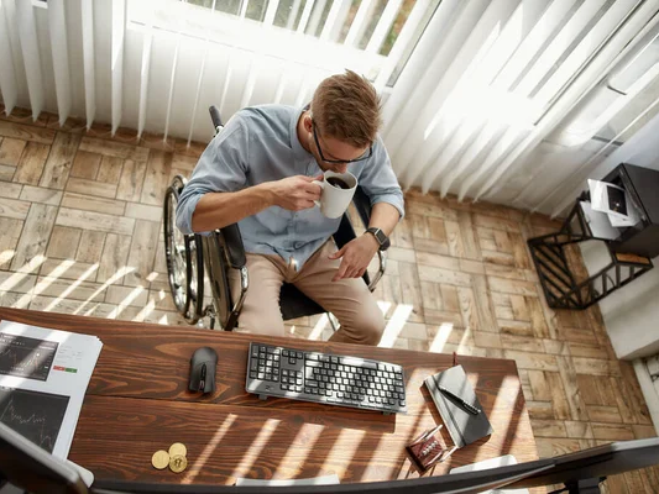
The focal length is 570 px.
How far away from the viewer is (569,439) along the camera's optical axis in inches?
102

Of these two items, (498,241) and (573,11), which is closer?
(573,11)

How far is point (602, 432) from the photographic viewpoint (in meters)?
2.67

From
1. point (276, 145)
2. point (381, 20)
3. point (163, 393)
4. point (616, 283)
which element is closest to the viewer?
point (163, 393)

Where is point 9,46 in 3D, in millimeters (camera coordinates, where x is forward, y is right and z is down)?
(2448, -1381, -866)

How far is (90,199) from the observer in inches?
102

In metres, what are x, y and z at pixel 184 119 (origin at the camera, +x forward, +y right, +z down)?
(2.86, -0.73, -0.64)

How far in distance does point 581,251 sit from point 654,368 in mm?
775

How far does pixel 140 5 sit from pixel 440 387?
1968mm

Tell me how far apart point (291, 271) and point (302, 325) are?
0.70m

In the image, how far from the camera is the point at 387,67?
2.59 meters

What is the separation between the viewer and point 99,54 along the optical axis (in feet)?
8.26

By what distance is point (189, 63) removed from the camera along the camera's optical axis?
2.60 meters

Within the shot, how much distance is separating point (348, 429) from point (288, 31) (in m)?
1.72

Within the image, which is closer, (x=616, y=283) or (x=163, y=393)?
(x=163, y=393)

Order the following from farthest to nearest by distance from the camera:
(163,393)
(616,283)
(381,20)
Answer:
1. (616,283)
2. (381,20)
3. (163,393)

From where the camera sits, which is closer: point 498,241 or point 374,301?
point 374,301

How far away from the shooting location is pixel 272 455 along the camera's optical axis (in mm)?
1322

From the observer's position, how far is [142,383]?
1.33 metres

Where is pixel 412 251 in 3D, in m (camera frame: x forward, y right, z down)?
(2.98, 0.43, 0.02)

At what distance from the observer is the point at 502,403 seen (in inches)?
63.4

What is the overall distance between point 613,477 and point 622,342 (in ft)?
2.33

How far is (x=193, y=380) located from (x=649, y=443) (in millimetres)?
956
